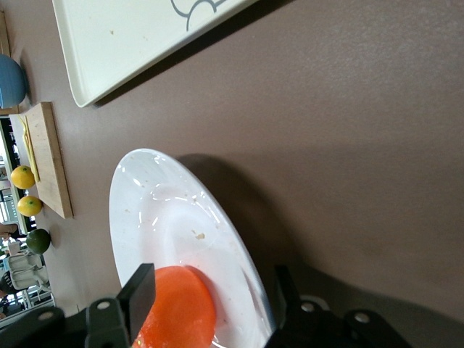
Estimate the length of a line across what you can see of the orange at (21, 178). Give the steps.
Real size ≈ 6.9 cm
Edge pixels: (17, 166), (26, 188)
Size in the image = √((26 - 17)² + (188 - 166)²) = 24 px
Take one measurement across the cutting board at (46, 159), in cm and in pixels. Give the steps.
Real size ≈ 23.4 cm
Edge pixels: (36, 105), (56, 212)
Size in the image = √((56 - 36)² + (212 - 105)²) = 109 px
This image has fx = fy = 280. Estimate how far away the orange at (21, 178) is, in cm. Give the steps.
Depth = focal length × real size / size in the image = 280 × 6.9 / 24 = 80.5 cm
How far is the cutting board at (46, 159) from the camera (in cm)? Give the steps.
Depth = focal length × real size / size in the image = 280 × 23.4 / 109 = 60.1 cm
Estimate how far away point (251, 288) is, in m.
0.14
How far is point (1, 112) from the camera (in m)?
0.89
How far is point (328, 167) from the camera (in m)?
0.13
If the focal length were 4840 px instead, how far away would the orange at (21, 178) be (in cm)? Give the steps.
Depth = focal length × real size / size in the image = 4840 × 6.9 / 24 = 1391.5 cm
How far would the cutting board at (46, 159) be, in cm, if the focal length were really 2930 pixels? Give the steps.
Depth = focal length × real size / size in the image = 2930 × 23.4 / 109 = 629.0 cm
